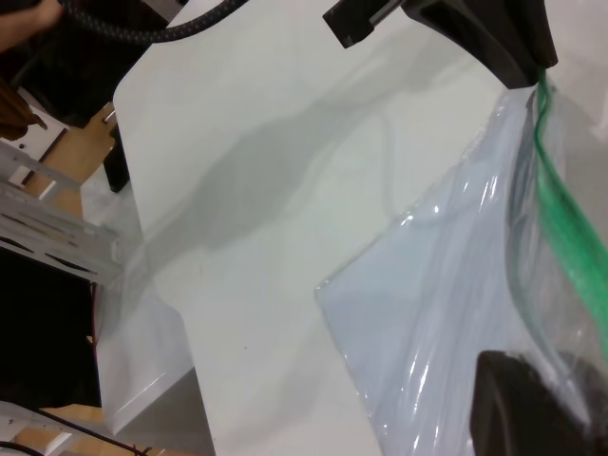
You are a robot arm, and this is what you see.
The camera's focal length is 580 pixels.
Is the bag at pixel column 456, row 314 or the spot at pixel column 260, row 231 the nearer one? The closer one is the bag at pixel column 456, row 314.
Relative to the spot at pixel column 311, row 270, how far back does the spot at pixel column 127, row 181 sit? Report lengths in cm. The gap is 100.0 centimetres.
Which is farther from the spot the photo was taken from, the spot at pixel column 322, row 275 or the spot at pixel column 51, row 131? It's the spot at pixel column 51, row 131.
From where this photo was taken, how far away is the spot at pixel column 53, row 437? Report lengths in cm. Estimated at 104.5 centimetres.
distance from camera to the spot at pixel column 88, row 410? Report lengths in cm. That's 117.6 centimetres.
Please determine how far apart the bag at pixel column 456, row 314 and the spot at pixel column 322, row 275 are. Report lengths in cm. Best guess: 12.9 centimetres.
What's the as-the-crow-flies distance from the spot at pixel column 311, row 270 to the spot at pixel column 260, row 231? Report lengths in cm. About 8.1 centimetres.
